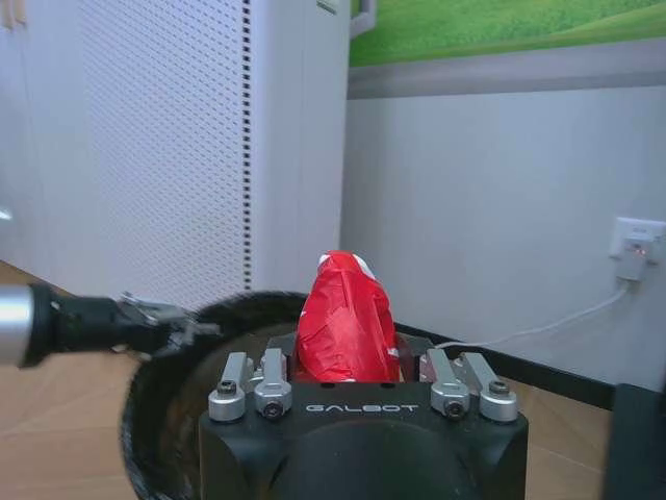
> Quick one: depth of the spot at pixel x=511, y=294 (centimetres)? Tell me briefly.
100.7 cm or so.
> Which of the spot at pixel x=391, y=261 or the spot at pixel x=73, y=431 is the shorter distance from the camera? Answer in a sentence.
That would be the spot at pixel x=73, y=431.
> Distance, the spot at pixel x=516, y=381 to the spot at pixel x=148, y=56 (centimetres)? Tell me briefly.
Estimated: 111.1 cm.
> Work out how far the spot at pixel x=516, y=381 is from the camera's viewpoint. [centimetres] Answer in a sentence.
I'd say 102.2 cm.
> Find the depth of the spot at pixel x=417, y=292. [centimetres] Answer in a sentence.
The depth is 115.3 cm.
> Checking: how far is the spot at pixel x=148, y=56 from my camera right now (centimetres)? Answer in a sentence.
It's about 78.3 cm away.
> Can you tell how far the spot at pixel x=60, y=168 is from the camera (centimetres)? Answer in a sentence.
The camera is 116.1 cm from the spot at pixel x=60, y=168.
